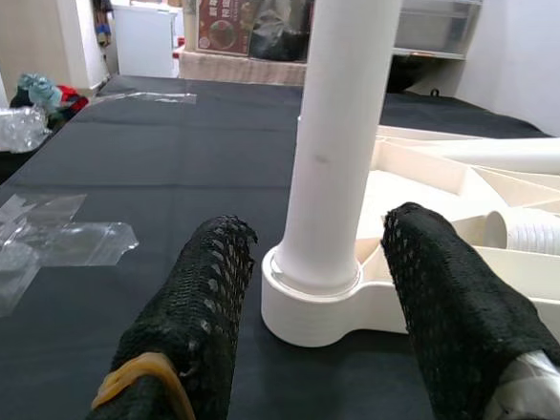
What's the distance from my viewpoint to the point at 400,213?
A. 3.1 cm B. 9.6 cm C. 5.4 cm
B

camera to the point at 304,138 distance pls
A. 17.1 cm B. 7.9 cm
A

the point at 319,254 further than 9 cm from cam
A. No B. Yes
B

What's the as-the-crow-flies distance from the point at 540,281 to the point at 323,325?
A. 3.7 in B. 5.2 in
B

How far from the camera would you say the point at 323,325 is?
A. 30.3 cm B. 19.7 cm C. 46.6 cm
B

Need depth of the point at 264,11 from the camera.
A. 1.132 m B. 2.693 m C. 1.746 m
A

